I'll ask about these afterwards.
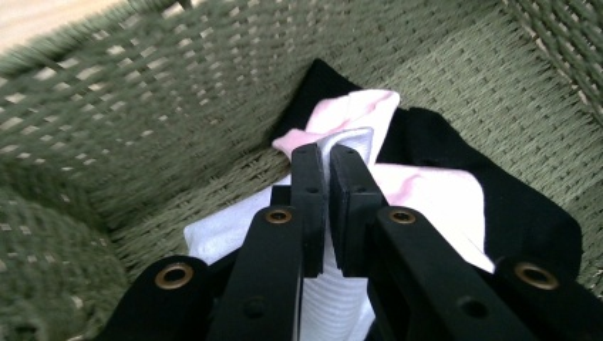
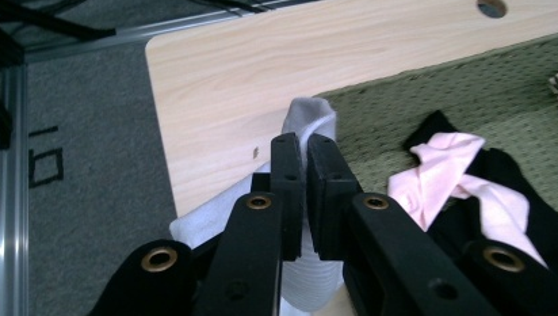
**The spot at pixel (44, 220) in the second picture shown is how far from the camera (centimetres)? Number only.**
93.9

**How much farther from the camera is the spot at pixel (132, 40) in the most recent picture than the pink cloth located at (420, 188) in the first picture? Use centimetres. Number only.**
99.3

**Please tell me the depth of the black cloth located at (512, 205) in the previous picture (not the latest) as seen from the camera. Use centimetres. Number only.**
22.7

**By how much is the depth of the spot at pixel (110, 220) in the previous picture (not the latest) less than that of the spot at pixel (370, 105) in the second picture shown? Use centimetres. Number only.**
11.9

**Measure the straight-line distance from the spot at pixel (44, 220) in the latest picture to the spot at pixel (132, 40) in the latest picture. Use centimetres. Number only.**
74.5

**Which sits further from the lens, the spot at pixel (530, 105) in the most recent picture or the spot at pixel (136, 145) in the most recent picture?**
spot at pixel (136, 145) in the most recent picture

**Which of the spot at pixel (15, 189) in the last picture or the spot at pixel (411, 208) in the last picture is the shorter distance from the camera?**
spot at pixel (411, 208) in the last picture

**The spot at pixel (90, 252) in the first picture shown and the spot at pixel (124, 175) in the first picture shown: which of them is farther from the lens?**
spot at pixel (124, 175) in the first picture shown

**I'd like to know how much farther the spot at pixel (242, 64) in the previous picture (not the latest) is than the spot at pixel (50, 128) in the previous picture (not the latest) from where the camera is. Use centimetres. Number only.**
4.8

